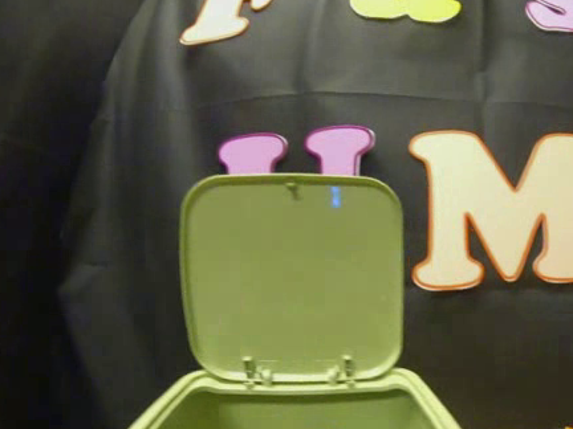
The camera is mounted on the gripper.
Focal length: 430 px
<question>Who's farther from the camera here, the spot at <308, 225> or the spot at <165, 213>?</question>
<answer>the spot at <165, 213></answer>
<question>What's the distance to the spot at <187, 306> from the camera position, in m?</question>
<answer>roughly 0.351 meters</answer>
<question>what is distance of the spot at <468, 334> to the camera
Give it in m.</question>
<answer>roughly 0.608 meters</answer>
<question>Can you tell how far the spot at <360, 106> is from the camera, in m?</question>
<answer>roughly 0.716 meters</answer>
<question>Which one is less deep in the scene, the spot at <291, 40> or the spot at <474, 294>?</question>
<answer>the spot at <474, 294></answer>
